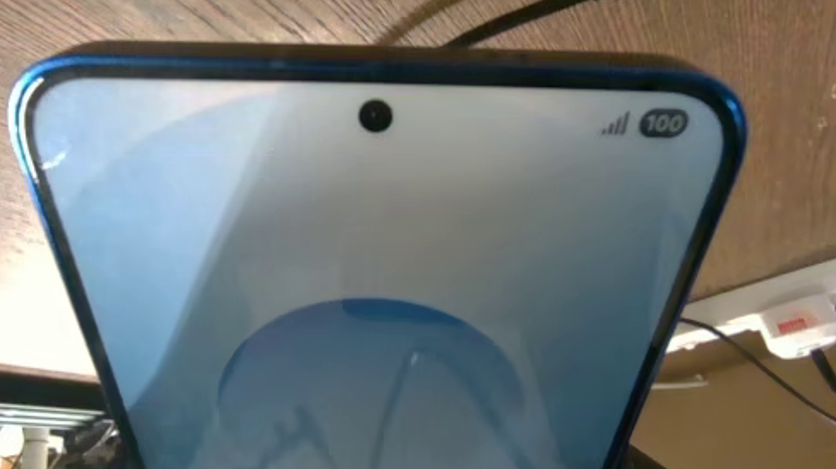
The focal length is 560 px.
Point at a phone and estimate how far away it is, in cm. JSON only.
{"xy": [381, 233], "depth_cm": 6.5}
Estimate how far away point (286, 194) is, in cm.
6.3
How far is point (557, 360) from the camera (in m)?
0.07
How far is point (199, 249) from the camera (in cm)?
6.7
